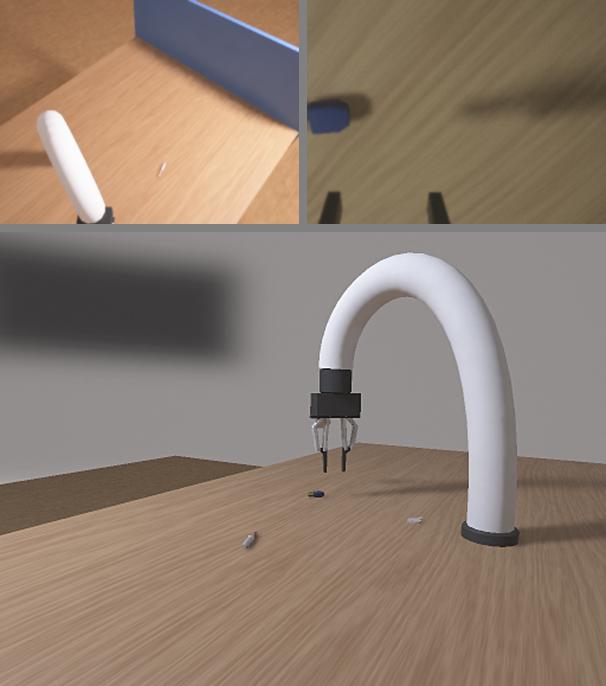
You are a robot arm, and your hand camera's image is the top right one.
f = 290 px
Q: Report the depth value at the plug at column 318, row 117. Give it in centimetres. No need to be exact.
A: 14
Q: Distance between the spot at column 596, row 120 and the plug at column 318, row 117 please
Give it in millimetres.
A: 188
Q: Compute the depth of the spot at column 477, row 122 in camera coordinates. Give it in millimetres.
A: 181
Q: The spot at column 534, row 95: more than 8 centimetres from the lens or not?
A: yep
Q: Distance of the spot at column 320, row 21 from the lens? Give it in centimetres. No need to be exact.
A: 13
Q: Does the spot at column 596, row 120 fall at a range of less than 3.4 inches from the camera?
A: nope
